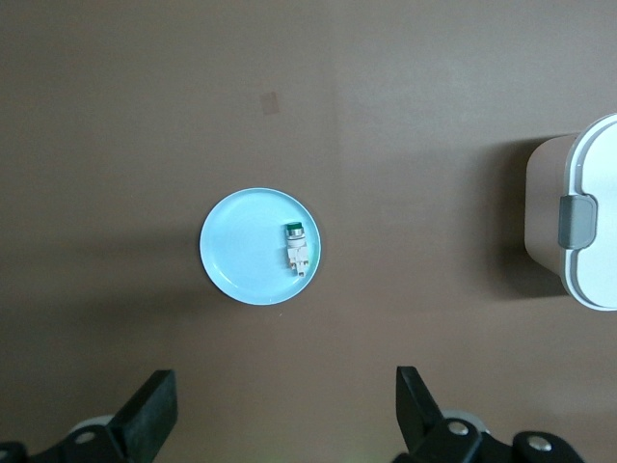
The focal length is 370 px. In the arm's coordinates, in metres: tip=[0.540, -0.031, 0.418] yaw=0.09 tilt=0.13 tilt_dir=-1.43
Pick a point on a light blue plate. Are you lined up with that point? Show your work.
Light blue plate: pixel (243, 243)
Going straight down, the gripper lands at: (303, 218)
Error right in the image: about -0.094 m
Error up in the image: about -0.039 m
Image right, in the arm's axes = (cos(yaw), sin(yaw)) = (cos(0.09), sin(0.09)) = (0.996, 0.090)
Image up, in the arm's axes = (-sin(yaw), cos(yaw)) = (-0.090, 0.996)
Move = error right * image right + error up * image up = -0.094 * (0.996, 0.090) + (-0.039) * (-0.090, 0.996) = (-0.090, -0.047) m
Target = tip + move = (0.540, -0.031) + (-0.090, -0.047) = (0.450, -0.078) m
Distance to move = sqrt((-0.090)^2 + (-0.047)^2) = 0.102 m
Lined up (within 0.02 m)? 0.102 >= 0.02, so no
